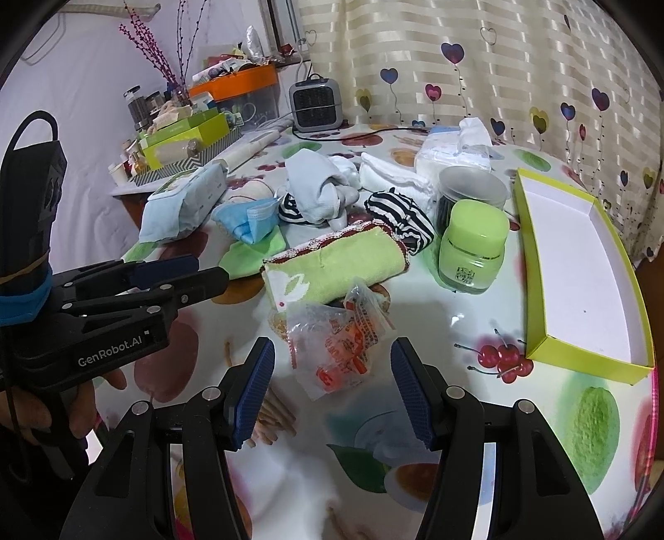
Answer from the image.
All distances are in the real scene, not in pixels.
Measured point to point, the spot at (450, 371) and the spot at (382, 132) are 50.9 centimetres apart.
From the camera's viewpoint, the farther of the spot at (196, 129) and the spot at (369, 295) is the spot at (196, 129).
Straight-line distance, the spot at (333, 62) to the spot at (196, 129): 40.7 centimetres.
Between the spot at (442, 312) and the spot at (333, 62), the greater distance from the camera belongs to the spot at (333, 62).
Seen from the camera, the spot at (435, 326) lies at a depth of 17.7 centimetres.
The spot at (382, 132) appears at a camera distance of 48.6 centimetres.
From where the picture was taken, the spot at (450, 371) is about 15.2 centimetres away.
